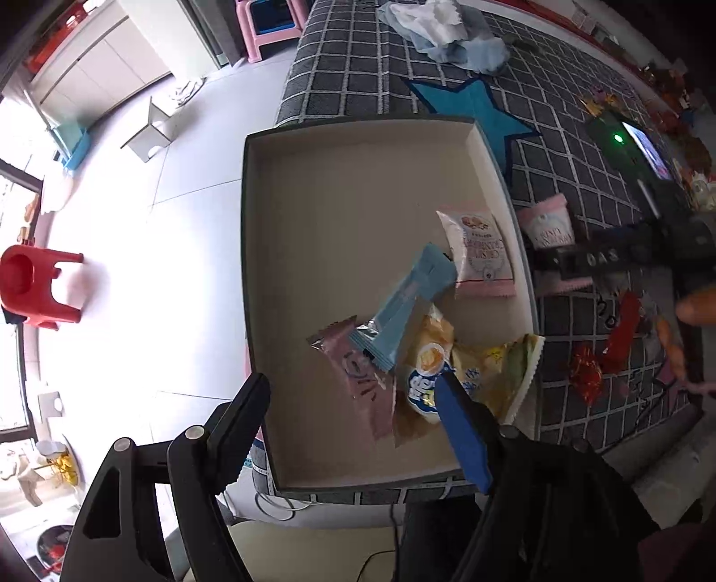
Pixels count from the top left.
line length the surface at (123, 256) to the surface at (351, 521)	1257mm.
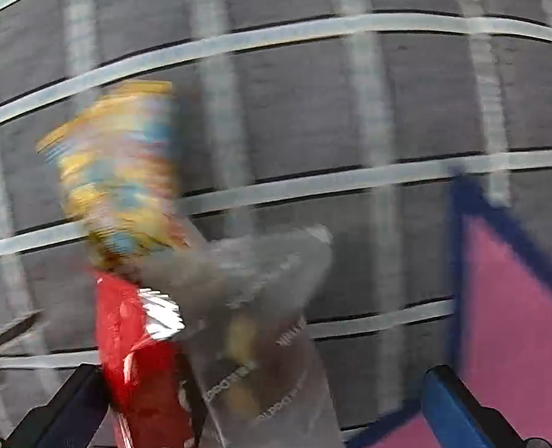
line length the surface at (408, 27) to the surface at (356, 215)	77mm.
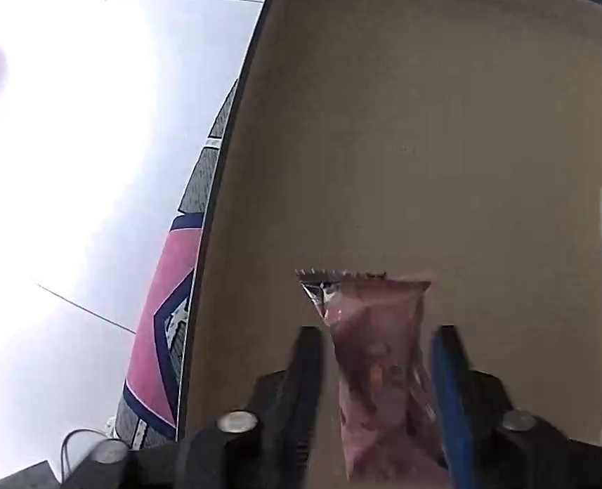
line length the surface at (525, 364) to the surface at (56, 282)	875mm.
